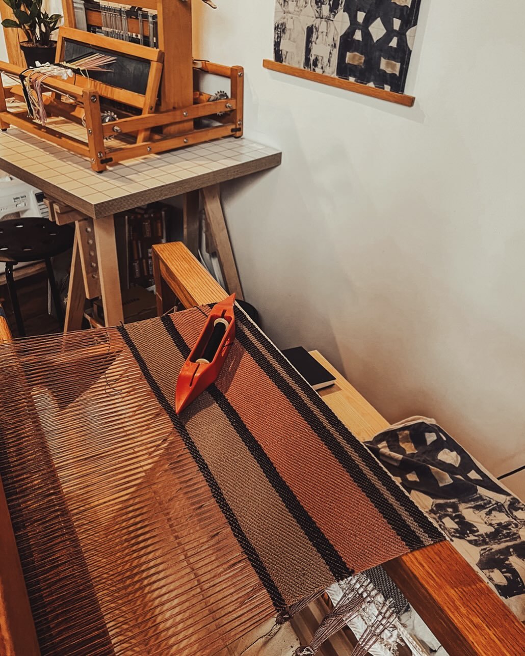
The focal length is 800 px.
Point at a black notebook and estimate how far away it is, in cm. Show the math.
Position in the image: (309, 367)
Edges: (285, 348), (329, 385)
Size in the image = sqrt((329 - 285)**2 + (385 - 348)**2) = 57 px
Physical size ~ 15.8 cm
Distance = focal length * physical size / size in the image = 800 * 15.8 / 57 = 221.8 cm
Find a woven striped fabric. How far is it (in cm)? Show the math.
Position in the image: (280, 461)
Edges: (153, 322), (371, 566)
Size in the image = sqrt((371 - 153)**2 + (566 - 322)**2) = 327 px
Physical size ~ 51.9 cm
Distance = focal length * physical size / size in the image = 800 * 51.9 / 327 = 127.0 cm
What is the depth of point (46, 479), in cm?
124.6
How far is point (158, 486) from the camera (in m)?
1.263
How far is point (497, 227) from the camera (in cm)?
185.2
